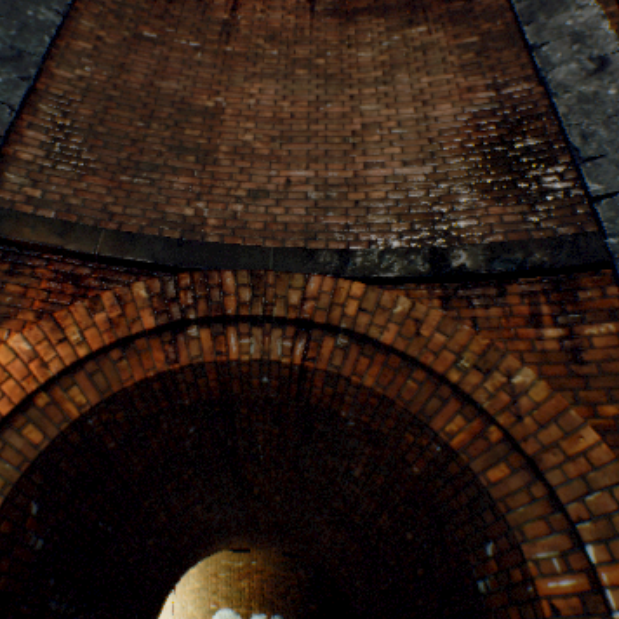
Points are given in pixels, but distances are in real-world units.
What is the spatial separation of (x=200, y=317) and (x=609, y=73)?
402 centimetres

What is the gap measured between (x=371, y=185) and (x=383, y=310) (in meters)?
1.38

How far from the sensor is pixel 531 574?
350 cm

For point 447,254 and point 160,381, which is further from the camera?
point 447,254

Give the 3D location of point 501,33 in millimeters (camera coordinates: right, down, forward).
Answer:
(2009, -2933, 5781)

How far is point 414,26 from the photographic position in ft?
20.2

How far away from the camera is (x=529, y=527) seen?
11.8 ft

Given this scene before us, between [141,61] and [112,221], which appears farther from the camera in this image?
[141,61]

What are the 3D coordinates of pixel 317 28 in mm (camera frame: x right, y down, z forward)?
(89, -3369, 6287)

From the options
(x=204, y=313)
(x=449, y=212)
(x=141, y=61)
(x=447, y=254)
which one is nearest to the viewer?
(x=204, y=313)

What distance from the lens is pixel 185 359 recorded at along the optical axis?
409 cm

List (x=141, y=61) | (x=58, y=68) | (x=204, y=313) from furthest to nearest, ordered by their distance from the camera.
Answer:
(x=141, y=61) → (x=58, y=68) → (x=204, y=313)

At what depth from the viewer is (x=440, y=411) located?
3.97m

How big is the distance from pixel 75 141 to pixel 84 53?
1.32 meters

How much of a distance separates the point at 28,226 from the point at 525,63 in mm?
4886

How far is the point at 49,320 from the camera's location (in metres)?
3.80

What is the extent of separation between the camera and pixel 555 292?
14.0ft

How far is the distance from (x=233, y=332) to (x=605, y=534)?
8.22 ft

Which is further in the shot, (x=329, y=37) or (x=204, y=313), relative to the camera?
(x=329, y=37)

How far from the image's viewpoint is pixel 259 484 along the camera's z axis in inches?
369

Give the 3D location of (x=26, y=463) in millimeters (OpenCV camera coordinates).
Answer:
(-1807, 958, 3522)

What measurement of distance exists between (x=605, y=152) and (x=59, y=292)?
435cm

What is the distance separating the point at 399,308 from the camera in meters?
4.20
